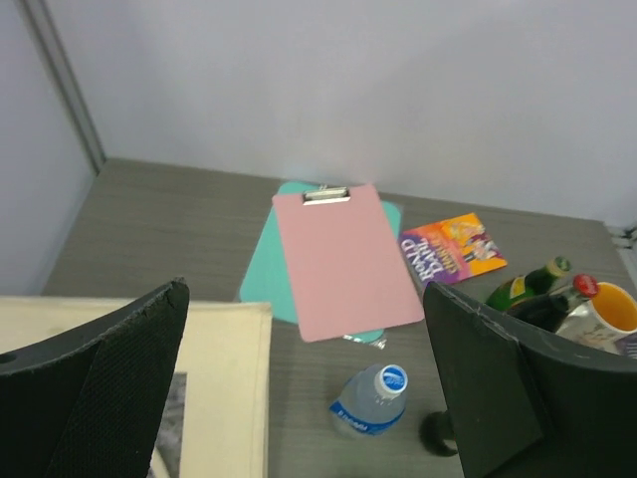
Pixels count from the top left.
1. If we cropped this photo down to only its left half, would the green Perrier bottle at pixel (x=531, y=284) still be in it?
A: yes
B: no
B
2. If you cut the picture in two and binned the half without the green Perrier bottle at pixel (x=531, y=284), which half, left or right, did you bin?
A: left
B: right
A
